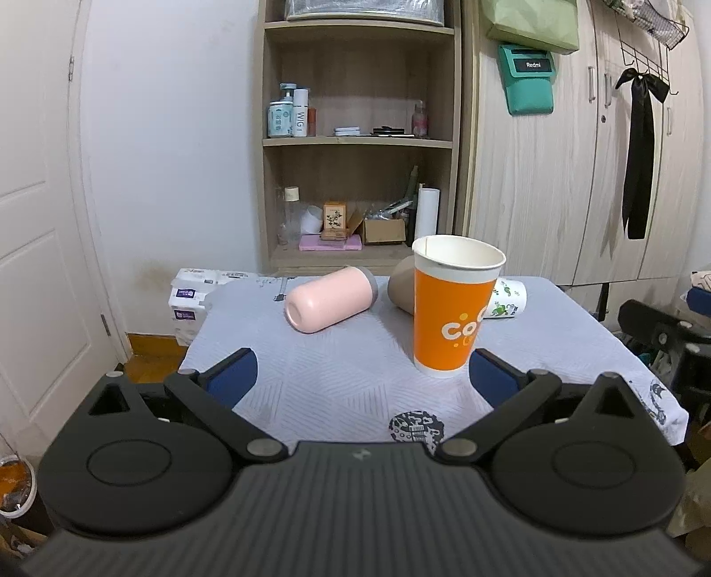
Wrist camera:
Q: What's the z-distance of the orange paper cup at pixel [450, 306] from the camera? Use a full sentence.
A: The orange paper cup at pixel [450, 306] appears at a camera distance of 292 mm.
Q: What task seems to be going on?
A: The gripper seems to be about to pick up or arrange cups on a table.
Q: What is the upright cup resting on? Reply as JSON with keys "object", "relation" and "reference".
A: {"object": "upright cup", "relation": "on", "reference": "cloth-covered table"}
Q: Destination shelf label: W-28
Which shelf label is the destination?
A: W-28
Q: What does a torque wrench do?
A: It tightens a bolt or nut to a set torque.
Q: how much further is the wardrobe at pixel [578, 178] than the pale patterned cloth at pixel [337, 369] from the cam
Use a full sentence.
A: The offset in depth of the wardrobe at pixel [578, 178] relative to the pale patterned cloth at pixel [337, 369] is 386 mm.
Q: Depth check: which is nearer the camera, pixel [164, 203] or the tan cup at pixel [402, 286]? Use a full sentence.
A: Pixel [164, 203] and the tan cup at pixel [402, 286] differ in depth, and the closer of them is the tan cup at pixel [402, 286].
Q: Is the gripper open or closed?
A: It is open
